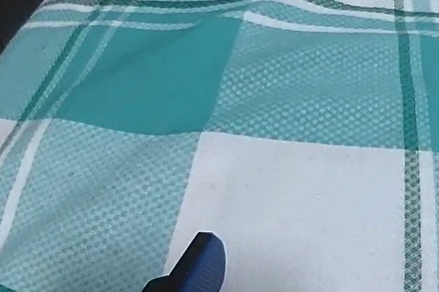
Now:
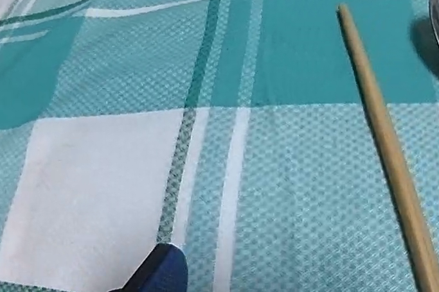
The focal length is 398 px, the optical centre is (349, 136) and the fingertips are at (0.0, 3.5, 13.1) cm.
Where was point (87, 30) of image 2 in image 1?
[249, 36]
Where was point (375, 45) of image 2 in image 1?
out of view
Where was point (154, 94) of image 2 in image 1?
[363, 128]
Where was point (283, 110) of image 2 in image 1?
out of view
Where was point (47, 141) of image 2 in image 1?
[224, 161]
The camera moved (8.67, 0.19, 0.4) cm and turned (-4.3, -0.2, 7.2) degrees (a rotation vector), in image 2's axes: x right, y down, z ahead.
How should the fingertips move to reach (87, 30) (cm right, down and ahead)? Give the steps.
In image 1: (249, 36)
Lens distortion: too large to triangulate
Depth by eye ≈ 17.6 cm
Right of the camera ≈ -14.2 cm
Down from the camera ≈ -5.8 cm
Offset = (right, down, depth) - fingertips = (-14.2, -5.8, 17.6) - (0.0, 3.5, 13.1) = (-14.2, -9.3, 4.5) cm
If I closed now, would that point be between the fingertips? no
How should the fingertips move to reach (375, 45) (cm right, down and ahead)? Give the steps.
In image 1: out of view, so can't triangulate
Depth by eye ≈ 16.9 cm
Right of the camera = (x - centre x) · depth / focal length = (375 - 349) · 16.9 / 398 = 1.1 cm
Down from the camera = (y - centre y) · depth / focal length = (45 - 136) · 16.9 / 398 = -3.9 cm
Offset = (right, down, depth) - fingertips = (1.1, -3.9, 16.9) - (0.0, 3.5, 13.1) = (1.1, -7.4, 3.8) cm
If I closed now, would that point be between the fingertips? no
